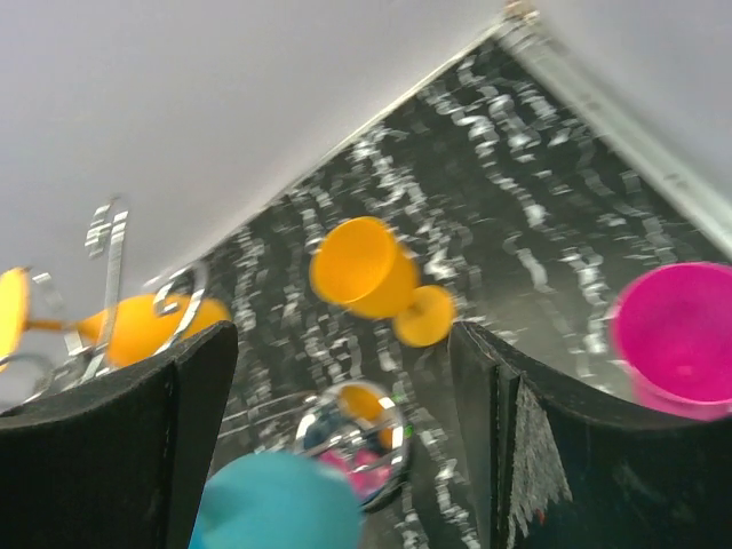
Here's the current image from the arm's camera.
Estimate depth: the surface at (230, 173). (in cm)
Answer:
73.2
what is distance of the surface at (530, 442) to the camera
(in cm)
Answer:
8.1
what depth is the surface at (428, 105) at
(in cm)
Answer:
66.1
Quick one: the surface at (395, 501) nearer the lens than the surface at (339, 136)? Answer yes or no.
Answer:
Yes.
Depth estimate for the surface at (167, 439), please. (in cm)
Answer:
9.3
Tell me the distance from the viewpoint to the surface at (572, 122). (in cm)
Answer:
52.8
